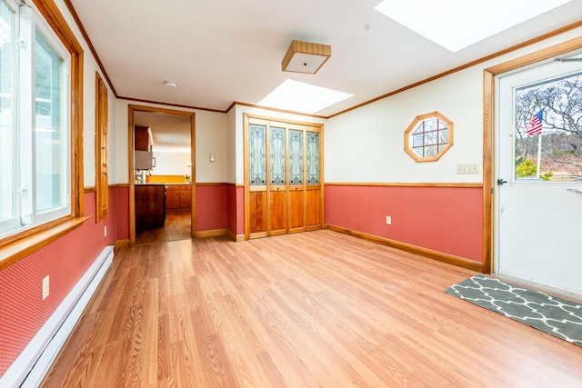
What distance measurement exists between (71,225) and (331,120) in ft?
13.6

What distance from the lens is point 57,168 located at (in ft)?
5.85

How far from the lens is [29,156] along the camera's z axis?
1.33m

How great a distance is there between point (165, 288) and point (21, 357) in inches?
43.2

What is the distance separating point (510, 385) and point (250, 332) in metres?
1.37

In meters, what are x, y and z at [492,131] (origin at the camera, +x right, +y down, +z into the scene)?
(2.07, -0.64, 2.48)

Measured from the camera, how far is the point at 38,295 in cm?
133

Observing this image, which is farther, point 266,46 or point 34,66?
point 266,46

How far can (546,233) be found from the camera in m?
2.18

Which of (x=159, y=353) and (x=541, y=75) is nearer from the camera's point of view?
(x=159, y=353)

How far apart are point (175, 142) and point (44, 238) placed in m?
7.54

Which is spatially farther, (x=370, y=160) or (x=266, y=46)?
(x=370, y=160)

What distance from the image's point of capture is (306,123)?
15.1 ft

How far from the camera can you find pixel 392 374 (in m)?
1.22

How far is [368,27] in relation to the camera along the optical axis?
2023 millimetres

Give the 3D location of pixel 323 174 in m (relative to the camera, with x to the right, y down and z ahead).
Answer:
(0.64, -0.40, 4.81)

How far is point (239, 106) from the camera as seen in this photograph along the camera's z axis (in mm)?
3971

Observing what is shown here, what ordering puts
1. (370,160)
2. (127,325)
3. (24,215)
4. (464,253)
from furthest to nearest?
(370,160), (464,253), (127,325), (24,215)

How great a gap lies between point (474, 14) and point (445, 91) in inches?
35.1

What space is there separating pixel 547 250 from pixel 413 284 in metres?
1.22

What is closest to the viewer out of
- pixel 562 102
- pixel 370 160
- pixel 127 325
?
pixel 127 325

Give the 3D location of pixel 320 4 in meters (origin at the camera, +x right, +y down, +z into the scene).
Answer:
(0.21, -1.38, 1.75)

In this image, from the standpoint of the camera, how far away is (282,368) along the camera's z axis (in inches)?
49.8
